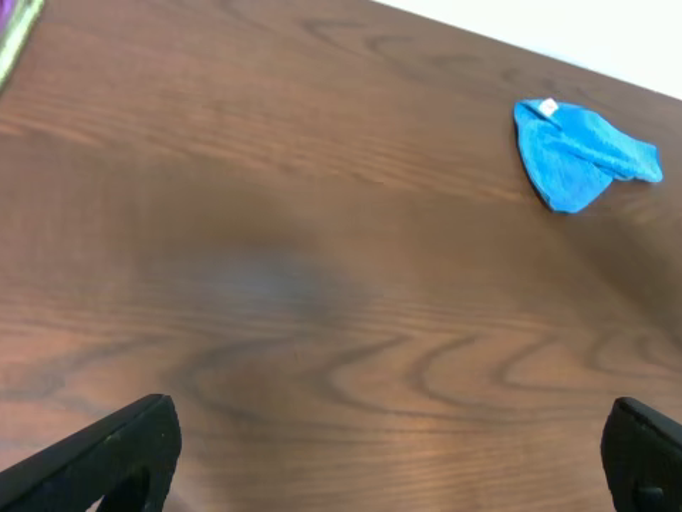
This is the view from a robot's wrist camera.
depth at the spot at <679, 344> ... 571 millimetres
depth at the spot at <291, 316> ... 425 millimetres
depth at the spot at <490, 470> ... 417 millimetres
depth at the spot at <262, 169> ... 485 millimetres
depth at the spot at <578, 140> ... 666 millimetres
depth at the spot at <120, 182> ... 431 millimetres
